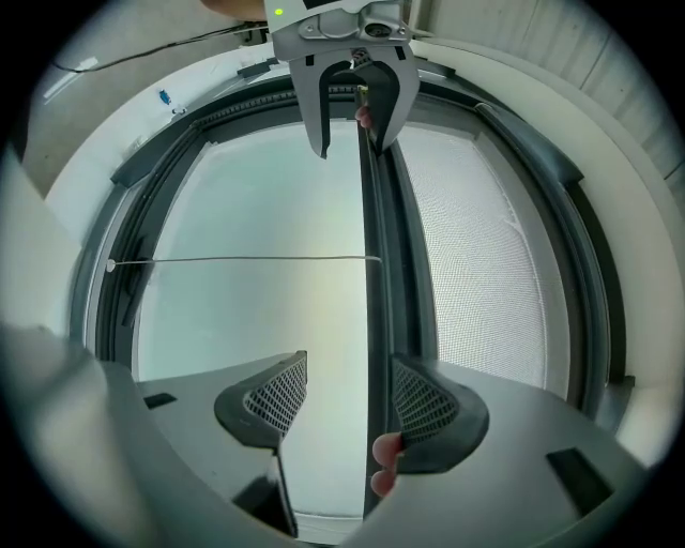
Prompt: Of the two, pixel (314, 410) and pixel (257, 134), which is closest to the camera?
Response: Pixel (314, 410) sits closer.

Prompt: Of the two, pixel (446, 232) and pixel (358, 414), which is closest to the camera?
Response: Pixel (358, 414) sits closer.

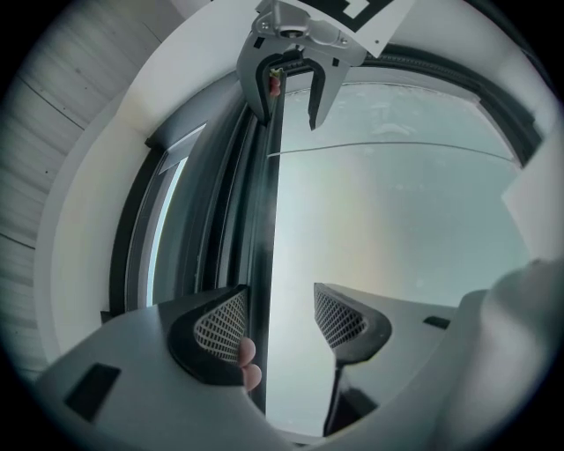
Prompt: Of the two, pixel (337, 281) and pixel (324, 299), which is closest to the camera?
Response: Pixel (324, 299) sits closer.

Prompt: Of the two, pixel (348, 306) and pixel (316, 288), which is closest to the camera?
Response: Pixel (348, 306) sits closer.

